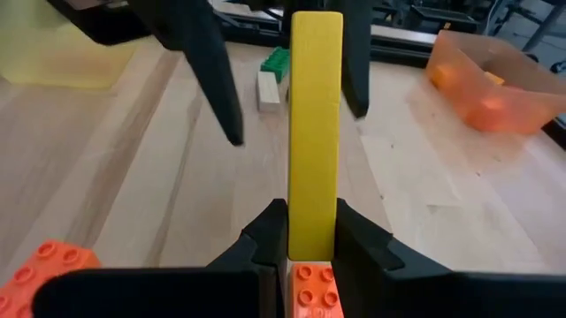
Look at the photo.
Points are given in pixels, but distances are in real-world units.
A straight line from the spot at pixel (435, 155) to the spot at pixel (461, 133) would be 78 mm long.
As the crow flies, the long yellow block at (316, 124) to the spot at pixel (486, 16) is 4163 mm.
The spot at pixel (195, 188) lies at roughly 250 mm from the camera.
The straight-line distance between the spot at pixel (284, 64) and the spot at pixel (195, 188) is 232 mm.
